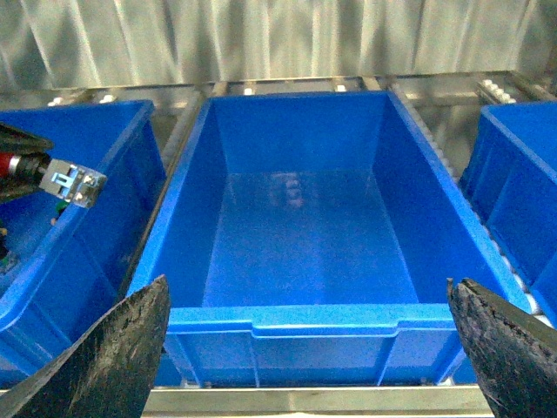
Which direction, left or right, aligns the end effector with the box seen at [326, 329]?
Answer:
Right for the box seen at [326, 329].
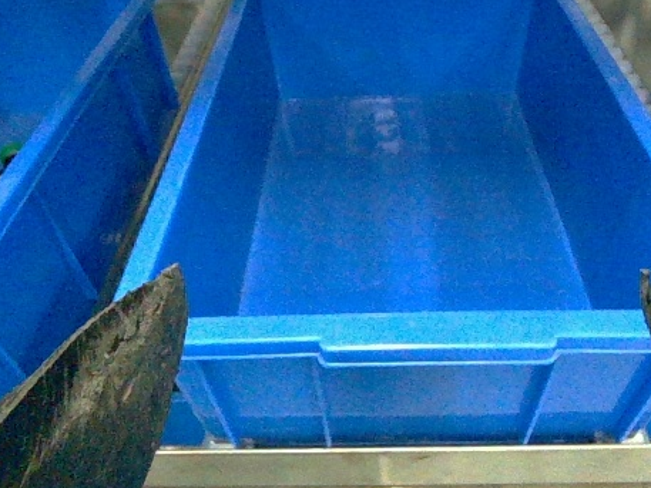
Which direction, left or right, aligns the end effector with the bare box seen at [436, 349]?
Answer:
Right for the bare box seen at [436, 349].
